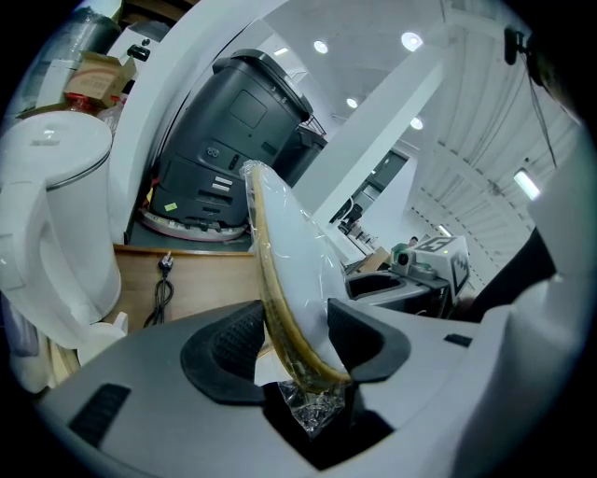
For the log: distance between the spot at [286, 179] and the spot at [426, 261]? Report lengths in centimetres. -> Estimated: 107 centimetres.
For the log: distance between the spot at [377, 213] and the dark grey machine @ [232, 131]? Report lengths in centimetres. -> Estimated: 479 centimetres.
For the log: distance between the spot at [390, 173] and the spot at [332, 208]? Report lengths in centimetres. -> Estimated: 560 centimetres.
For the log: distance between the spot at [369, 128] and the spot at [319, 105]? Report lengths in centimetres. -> Estimated: 588 centimetres.
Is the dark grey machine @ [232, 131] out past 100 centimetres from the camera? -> No.
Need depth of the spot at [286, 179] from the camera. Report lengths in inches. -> Looks like 42 inches.
